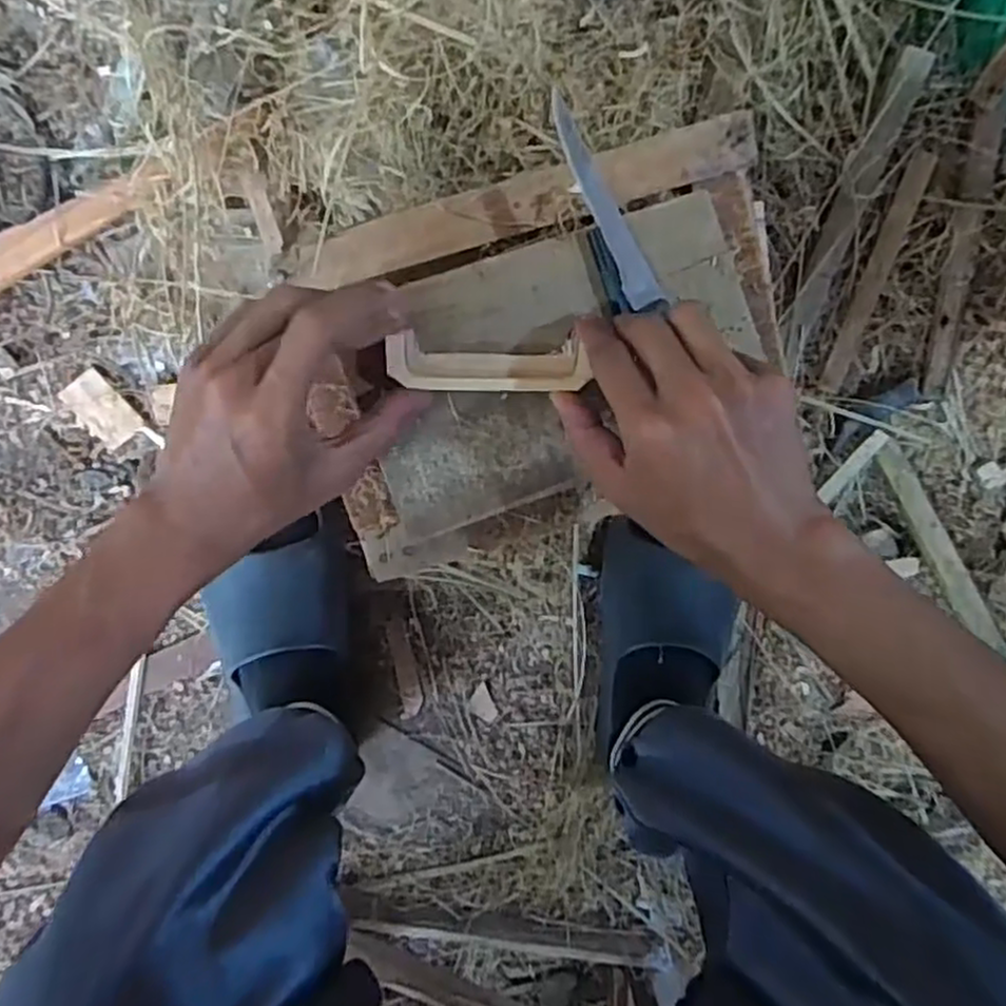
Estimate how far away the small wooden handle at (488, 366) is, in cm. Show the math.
Opposite edges: (385, 361), (591, 367)
Real span ~ 9.8 cm
Span in pixels = sqrt((591 - 385)**2 + (367 - 361)**2) = 206 px
Focal length ~ 770 px
Distance from the camera = focal length * real span / span in pixels = 770 * 9.8 / 206 = 36.6 cm
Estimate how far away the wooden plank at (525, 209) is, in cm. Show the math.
Opposite edges: (299, 272), (754, 135)
Real span ~ 25.2 cm
Span in pixels = sqrt((754 - 299)**2 + (272 - 135)**2) = 475 px
Distance from the camera = focal length * real span / span in pixels = 770 * 25.2 / 475 = 40.9 cm
